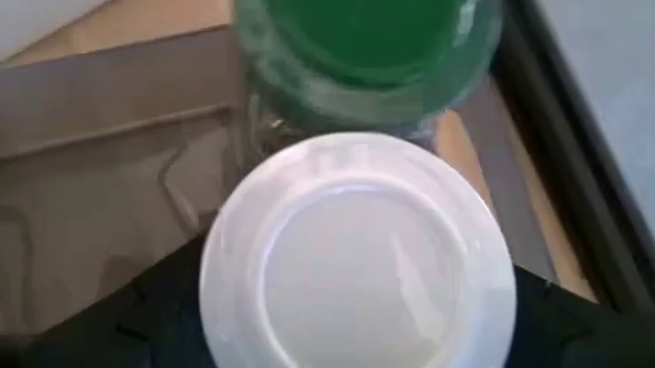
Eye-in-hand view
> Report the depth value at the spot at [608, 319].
~0.068 meters
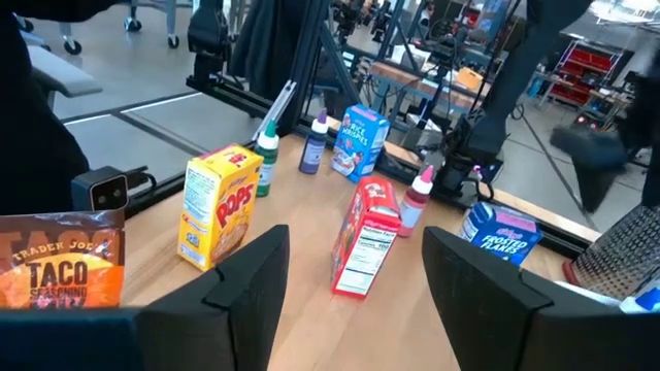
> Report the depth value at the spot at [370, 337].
~0.351 meters
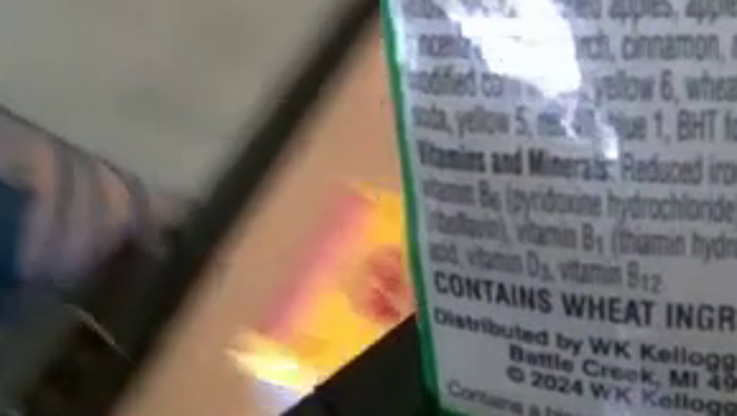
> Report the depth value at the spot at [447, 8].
~0.064 meters
